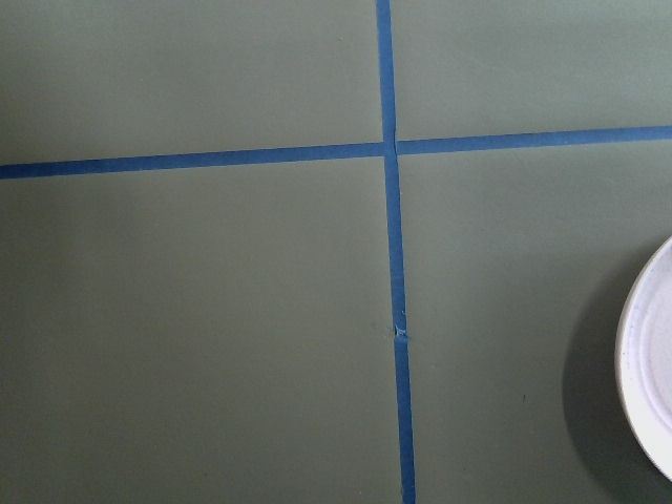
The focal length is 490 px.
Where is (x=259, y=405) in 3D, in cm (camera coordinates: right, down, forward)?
(-5.6, 11.0, 35.5)

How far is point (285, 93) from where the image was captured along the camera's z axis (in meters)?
0.34

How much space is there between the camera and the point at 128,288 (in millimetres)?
351

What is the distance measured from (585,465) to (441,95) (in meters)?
0.29

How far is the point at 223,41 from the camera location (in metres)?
0.34

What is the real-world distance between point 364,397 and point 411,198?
0.482 ft

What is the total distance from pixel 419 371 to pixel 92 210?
26.1 cm

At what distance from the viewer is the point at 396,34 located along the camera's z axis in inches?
13.47

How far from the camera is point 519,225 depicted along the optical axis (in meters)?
0.35

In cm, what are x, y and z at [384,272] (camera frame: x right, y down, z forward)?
(3.5, 1.3, 35.0)

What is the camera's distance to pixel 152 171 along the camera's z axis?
1.138 ft

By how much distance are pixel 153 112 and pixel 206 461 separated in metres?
0.25

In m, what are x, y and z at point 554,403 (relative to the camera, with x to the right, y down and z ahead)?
(0.159, 0.108, 0.355)

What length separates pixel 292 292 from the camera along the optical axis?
0.35 metres

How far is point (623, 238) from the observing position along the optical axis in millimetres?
349

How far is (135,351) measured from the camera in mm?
353

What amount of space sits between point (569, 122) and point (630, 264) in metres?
0.11

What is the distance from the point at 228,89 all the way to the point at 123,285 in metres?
0.16
